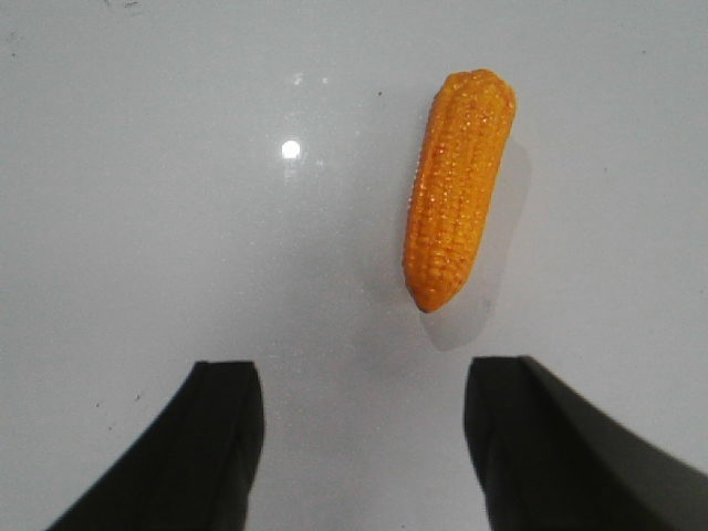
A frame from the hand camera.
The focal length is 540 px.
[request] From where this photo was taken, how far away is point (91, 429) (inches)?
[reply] 11.9 in
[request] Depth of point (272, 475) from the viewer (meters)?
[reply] 0.283 m
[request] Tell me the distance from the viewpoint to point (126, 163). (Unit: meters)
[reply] 0.354 m
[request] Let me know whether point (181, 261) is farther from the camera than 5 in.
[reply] yes
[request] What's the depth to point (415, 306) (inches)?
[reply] 12.0 in
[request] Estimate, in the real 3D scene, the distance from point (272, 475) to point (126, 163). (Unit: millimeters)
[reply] 214 mm
